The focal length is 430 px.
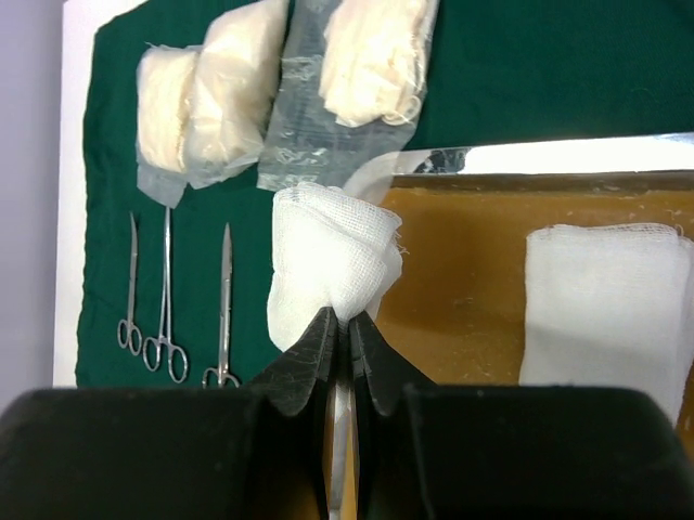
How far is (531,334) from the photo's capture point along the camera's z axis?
6.31 inches

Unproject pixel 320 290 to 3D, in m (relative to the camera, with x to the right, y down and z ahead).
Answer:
(-0.008, 0.011, 0.142)

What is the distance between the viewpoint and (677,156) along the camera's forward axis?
0.132 meters

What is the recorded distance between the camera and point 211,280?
0.322m

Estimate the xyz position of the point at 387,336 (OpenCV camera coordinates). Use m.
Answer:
(0.021, 0.039, 0.214)

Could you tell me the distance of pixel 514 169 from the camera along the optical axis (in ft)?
0.538

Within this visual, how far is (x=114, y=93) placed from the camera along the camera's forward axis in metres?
0.429

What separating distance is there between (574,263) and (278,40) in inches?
8.01

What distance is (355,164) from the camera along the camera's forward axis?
221 mm

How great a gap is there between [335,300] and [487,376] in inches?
3.40

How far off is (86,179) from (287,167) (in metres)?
0.331

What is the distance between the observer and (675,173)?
13.3cm

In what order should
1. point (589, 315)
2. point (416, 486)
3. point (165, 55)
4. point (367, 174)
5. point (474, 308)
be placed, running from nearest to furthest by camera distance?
point (416, 486) < point (589, 315) < point (474, 308) < point (367, 174) < point (165, 55)

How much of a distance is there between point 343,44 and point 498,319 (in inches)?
6.30

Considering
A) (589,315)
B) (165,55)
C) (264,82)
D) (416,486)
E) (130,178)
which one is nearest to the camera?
(416,486)

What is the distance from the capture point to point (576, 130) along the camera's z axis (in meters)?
0.163

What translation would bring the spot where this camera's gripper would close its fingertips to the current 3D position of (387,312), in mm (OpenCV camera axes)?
(24, 8, 65)

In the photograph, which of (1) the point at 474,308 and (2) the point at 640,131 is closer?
(2) the point at 640,131

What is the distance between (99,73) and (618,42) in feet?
1.561

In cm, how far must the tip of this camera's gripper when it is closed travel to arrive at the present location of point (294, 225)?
3.4

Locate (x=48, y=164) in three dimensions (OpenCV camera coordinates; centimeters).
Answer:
(-40.1, -12.8, 57.0)

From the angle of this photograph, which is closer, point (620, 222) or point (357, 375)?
point (357, 375)

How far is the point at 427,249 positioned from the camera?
0.200 m

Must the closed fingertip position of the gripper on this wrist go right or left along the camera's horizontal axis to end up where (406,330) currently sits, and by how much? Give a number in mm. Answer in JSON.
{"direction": "right", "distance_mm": 33}

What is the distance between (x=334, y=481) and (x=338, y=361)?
0.132 m

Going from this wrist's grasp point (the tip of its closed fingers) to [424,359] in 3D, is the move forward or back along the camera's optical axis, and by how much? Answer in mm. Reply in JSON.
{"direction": "forward", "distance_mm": 51}
